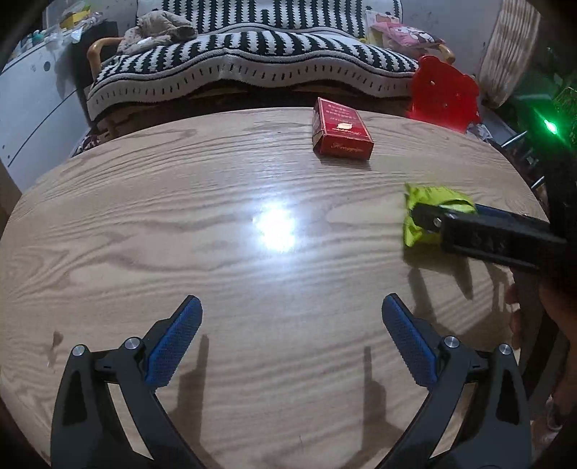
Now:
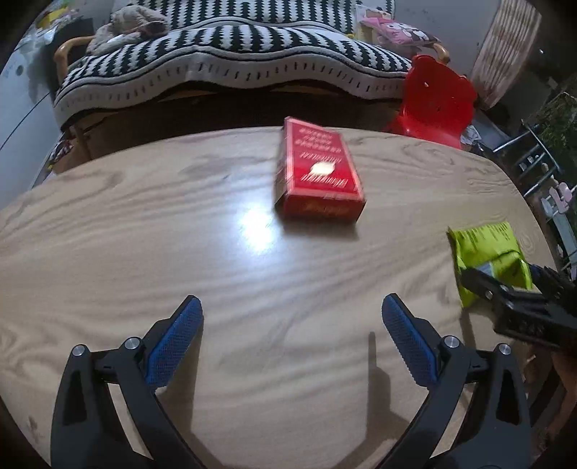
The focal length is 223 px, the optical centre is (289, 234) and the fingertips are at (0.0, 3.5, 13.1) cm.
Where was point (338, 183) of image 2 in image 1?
[355, 133]
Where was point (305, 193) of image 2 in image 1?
[335, 135]
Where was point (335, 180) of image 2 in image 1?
[353, 132]
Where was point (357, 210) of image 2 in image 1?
[369, 150]
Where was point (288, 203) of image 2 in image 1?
[324, 142]
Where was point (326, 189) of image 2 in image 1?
[347, 135]
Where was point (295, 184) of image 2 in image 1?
[327, 131]
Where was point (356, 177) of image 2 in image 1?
[367, 132]
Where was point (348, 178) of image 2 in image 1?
[362, 131]
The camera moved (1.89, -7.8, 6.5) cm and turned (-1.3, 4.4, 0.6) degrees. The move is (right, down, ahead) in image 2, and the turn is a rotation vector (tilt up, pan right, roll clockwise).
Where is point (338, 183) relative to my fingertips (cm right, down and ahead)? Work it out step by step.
Match in image 1: (355, 133)
Lens distortion: too large to triangulate
Depth by eye ≈ 15.1 cm
Right of the camera ≈ 3.5 cm
Down from the camera ≈ -3.6 cm
Offset = (right, down, depth) − fingertips = (3.5, -3.6, 15.1) − (0.0, 3.5, 13.1) = (3.5, -7.1, 2.0) cm
Between the fingers? no
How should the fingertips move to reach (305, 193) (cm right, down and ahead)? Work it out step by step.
Match in image 1: (335, 135)
Lens distortion: too large to triangulate
Depth by eye ≈ 14.2 cm
Right of the camera = (x − centre x) × depth / focal length = (305 − 289) × 14.2 / 223 = 1.0 cm
Down from the camera = (y − centre y) × depth / focal length = (193 − 234) × 14.2 / 223 = -2.6 cm
Offset = (right, down, depth) − fingertips = (1.0, -2.6, 14.2) − (0.0, 3.5, 13.1) = (1.0, -6.1, 1.1) cm
Between the fingers? no
